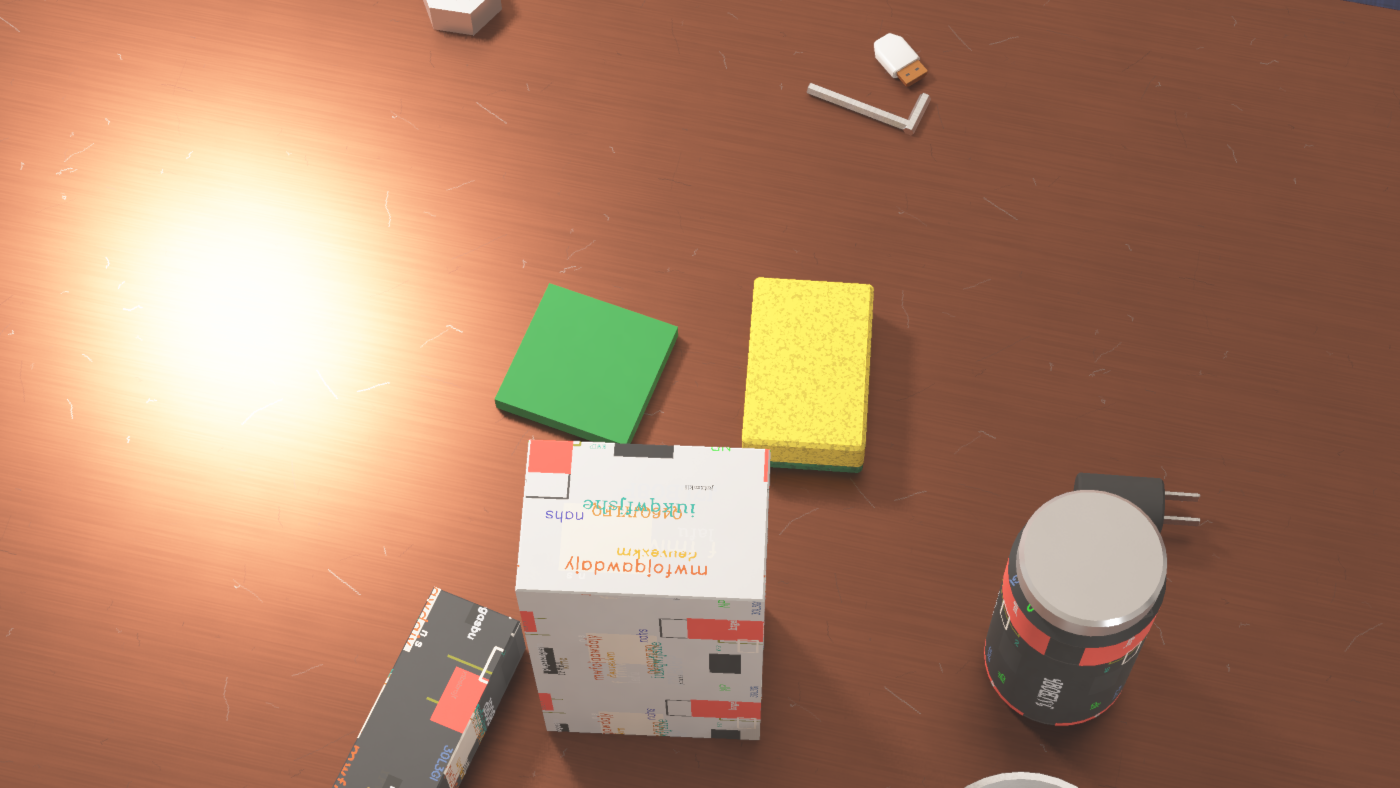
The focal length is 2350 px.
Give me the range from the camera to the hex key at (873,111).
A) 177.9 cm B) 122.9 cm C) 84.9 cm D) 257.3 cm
B
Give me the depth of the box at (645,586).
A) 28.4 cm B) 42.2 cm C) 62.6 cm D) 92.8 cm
D
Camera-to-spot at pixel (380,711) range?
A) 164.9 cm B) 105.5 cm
B
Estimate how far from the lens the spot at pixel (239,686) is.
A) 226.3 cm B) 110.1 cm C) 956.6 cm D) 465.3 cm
B
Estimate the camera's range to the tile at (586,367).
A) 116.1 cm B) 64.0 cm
A
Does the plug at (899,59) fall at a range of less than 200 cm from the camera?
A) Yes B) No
A
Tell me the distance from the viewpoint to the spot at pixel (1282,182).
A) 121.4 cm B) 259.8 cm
A
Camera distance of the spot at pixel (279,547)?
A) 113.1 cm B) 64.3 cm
A
